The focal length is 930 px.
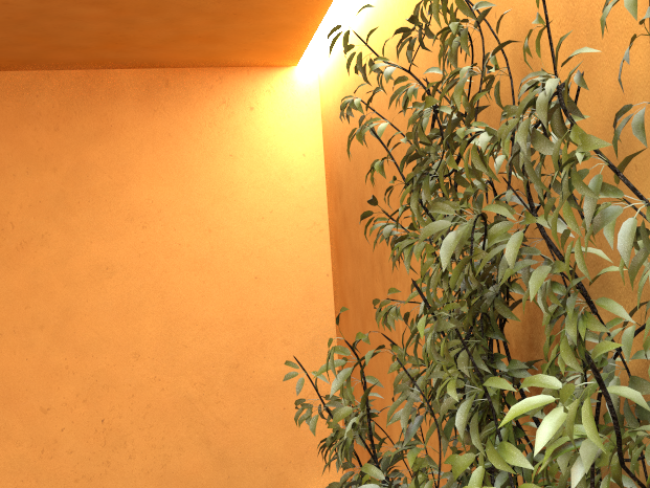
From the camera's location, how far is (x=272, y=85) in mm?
5606

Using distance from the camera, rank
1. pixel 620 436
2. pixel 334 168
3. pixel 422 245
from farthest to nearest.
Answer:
pixel 334 168 > pixel 422 245 > pixel 620 436

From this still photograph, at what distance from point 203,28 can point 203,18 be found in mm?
198

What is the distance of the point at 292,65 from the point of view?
561 centimetres

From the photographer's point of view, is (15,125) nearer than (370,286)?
No

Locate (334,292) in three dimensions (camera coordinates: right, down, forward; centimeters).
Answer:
(6, 29, 559)

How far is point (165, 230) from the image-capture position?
5497 mm

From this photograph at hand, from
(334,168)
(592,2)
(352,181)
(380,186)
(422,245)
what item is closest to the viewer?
(592,2)

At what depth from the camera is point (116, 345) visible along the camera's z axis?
544cm

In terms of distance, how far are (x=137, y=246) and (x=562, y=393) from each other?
4555mm

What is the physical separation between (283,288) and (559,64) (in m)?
3.63

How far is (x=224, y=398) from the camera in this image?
552 cm

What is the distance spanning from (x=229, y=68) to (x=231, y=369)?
176 cm

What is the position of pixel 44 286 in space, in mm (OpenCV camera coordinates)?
(-1579, 245, 5393)

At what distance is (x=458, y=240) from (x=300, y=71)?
4.20 m

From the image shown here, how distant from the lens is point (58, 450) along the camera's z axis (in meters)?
5.38

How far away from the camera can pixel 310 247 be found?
18.4 feet

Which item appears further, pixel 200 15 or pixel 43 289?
pixel 43 289

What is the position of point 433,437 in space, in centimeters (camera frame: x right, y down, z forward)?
(41, 72, 343)

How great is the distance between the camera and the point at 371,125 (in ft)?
9.46

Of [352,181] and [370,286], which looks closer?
[370,286]

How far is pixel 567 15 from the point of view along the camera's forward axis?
2.04m

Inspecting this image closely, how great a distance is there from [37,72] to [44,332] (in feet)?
4.77
